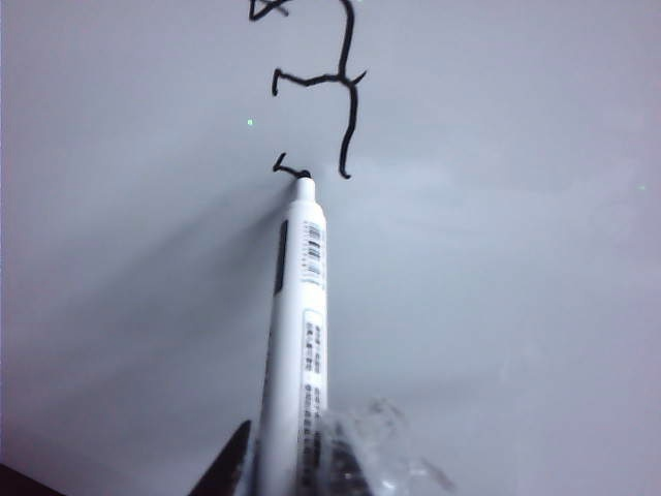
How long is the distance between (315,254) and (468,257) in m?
0.061

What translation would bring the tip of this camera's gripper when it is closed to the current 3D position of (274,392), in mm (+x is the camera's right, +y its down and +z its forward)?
(-5, -5, 9)

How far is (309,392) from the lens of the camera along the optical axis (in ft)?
0.344

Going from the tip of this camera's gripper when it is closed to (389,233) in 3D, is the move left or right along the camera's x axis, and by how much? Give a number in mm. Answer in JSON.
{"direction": "right", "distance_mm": 28}

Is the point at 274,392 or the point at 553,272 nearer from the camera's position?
the point at 274,392

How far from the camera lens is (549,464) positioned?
198 millimetres

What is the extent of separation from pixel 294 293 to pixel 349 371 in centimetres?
9.6

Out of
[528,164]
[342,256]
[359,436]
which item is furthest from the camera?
[342,256]

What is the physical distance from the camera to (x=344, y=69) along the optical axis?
0.149m

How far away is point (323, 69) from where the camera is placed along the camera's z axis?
151mm

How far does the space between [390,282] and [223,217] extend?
7.0 cm

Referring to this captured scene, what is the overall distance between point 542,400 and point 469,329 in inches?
1.63

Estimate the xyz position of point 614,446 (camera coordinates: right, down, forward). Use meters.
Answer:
(0.109, 0.078, 0.184)

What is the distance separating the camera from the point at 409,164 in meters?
0.157

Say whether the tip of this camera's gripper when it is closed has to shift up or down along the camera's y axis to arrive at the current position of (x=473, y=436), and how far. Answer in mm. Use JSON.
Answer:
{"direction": "down", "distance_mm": 46}

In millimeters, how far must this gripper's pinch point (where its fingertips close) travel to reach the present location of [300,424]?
3

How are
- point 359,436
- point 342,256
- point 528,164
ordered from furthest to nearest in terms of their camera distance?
point 342,256 → point 528,164 → point 359,436

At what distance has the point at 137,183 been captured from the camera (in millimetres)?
185

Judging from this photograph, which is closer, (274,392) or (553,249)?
(274,392)

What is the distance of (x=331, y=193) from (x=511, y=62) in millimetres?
71

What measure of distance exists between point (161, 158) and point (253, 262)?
53mm

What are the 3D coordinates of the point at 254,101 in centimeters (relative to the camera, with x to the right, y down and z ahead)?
(-2.8, -5.0, 16.1)

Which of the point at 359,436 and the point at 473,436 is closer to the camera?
the point at 359,436

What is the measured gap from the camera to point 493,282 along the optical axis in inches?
6.58

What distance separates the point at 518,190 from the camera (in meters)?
0.150

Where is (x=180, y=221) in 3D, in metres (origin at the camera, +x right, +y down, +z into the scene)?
(-0.063, -0.010, 0.189)

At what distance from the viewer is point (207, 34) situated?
6.11 inches
